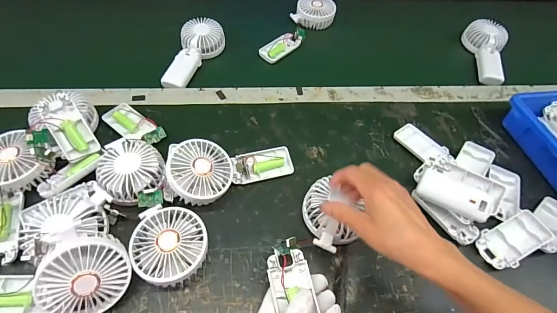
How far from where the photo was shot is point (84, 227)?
387 millimetres

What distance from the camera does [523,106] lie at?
0.557 metres

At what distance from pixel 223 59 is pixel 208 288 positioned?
51.4 centimetres

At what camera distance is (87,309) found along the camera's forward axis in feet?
1.164

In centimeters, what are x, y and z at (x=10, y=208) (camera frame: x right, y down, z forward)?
(-34.8, 6.7, 42.4)

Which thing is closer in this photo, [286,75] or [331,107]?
[331,107]

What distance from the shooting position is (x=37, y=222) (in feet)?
1.258

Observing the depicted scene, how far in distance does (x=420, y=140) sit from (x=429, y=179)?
0.322ft

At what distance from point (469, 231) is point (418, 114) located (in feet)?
0.756

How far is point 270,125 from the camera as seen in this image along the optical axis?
0.558 metres

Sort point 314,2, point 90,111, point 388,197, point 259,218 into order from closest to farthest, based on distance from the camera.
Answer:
point 388,197 < point 259,218 < point 90,111 < point 314,2

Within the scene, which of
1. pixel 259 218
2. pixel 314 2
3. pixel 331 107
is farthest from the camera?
pixel 314 2

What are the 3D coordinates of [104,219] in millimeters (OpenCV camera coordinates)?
(-222, 79, 417)

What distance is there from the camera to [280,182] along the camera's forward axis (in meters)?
0.494

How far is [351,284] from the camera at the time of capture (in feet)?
1.366

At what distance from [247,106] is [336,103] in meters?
0.165

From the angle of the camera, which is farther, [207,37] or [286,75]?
[286,75]

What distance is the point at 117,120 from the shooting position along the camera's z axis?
0.522 m

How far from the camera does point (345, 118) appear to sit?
58.3cm

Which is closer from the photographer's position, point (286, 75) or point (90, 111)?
point (90, 111)

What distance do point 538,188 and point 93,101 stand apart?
2.422ft

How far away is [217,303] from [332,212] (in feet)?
0.570

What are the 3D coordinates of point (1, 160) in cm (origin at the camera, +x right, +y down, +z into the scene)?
(-36.9, 0.4, 43.0)
